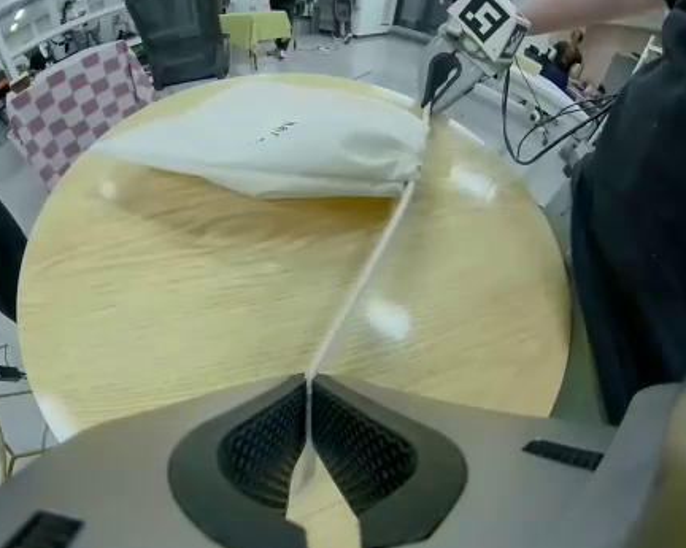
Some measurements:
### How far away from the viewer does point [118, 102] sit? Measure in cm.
~72.6cm

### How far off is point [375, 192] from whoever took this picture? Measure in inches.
~8.1in

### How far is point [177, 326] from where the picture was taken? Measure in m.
~0.124m

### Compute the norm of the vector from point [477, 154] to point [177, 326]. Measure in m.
~0.401m

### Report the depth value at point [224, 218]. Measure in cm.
~17.0cm

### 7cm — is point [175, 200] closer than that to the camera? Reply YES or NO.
NO

